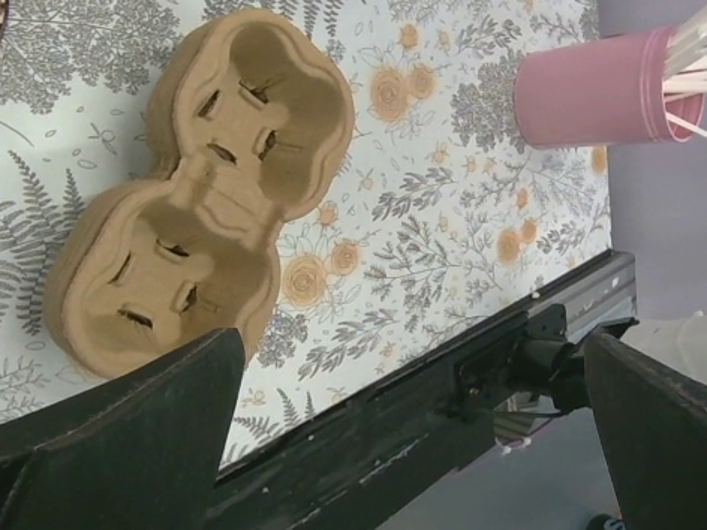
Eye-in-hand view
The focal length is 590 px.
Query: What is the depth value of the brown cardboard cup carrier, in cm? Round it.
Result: Around 36 cm.
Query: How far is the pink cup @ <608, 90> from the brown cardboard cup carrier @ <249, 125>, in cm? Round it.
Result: Around 34 cm.
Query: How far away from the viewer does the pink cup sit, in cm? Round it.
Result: Around 54 cm.
